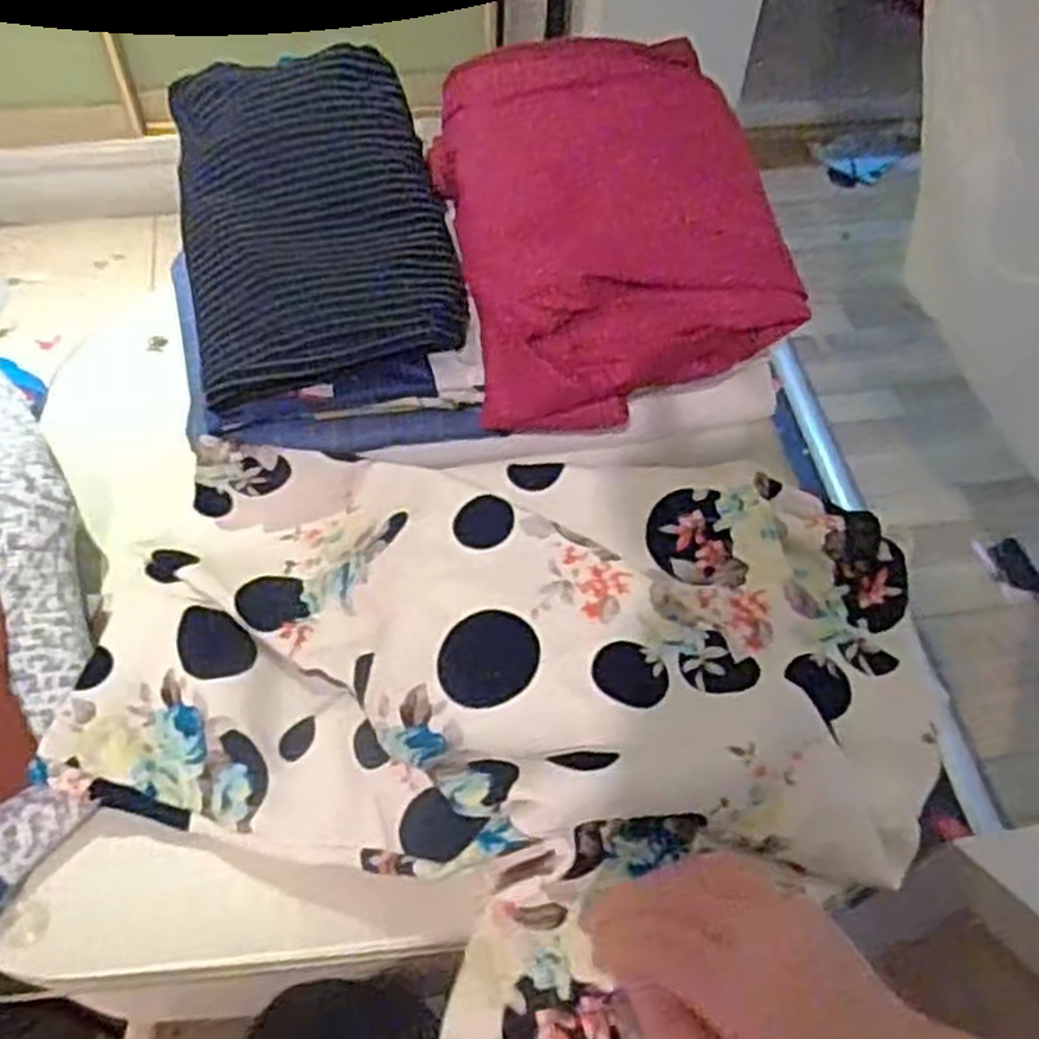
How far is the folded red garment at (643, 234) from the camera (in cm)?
59.3
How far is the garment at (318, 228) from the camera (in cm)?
60.0
